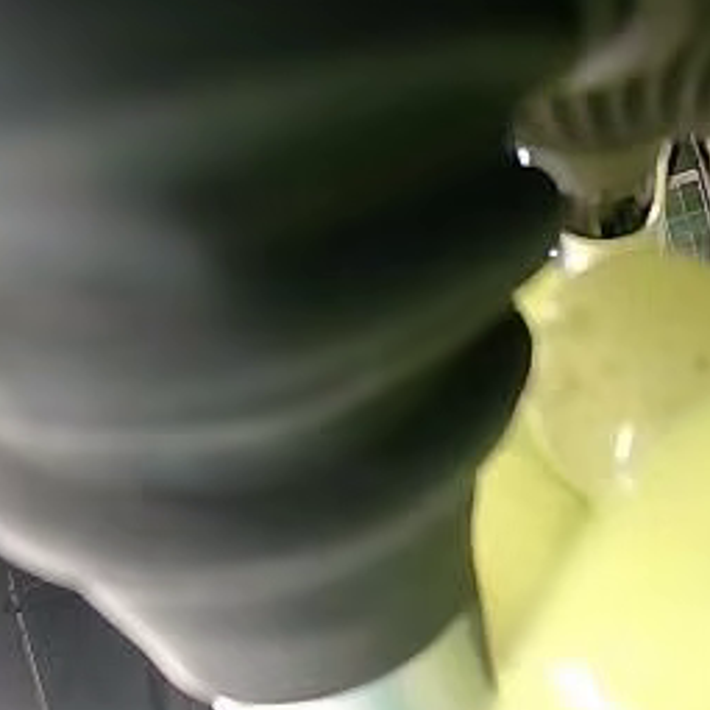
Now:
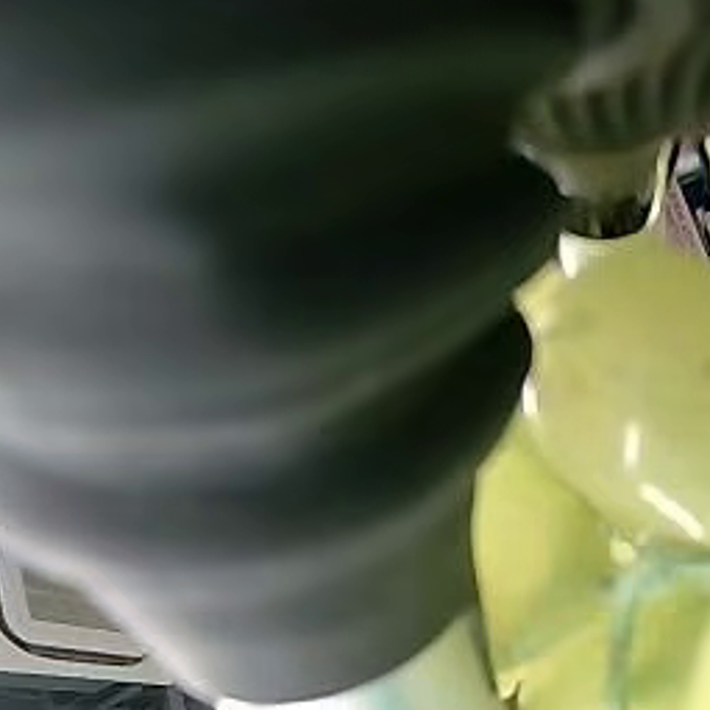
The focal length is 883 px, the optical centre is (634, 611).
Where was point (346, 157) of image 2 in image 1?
on the gripper
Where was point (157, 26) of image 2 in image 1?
on the gripper
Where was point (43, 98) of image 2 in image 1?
on the gripper
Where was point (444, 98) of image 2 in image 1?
on the gripper
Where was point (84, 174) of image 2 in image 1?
on the gripper
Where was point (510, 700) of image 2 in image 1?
hidden
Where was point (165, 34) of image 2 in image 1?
on the gripper
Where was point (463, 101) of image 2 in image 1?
on the gripper
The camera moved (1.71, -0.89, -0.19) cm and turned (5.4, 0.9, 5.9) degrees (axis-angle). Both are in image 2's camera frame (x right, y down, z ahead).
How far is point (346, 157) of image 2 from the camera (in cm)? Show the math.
Match in image 1: it moves with the camera, so can't triangulate
Estimated depth ≈ 4.8 cm
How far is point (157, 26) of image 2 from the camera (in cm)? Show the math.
Match in image 1: it moves with the camera, so can't triangulate
Estimated depth ≈ 4.0 cm
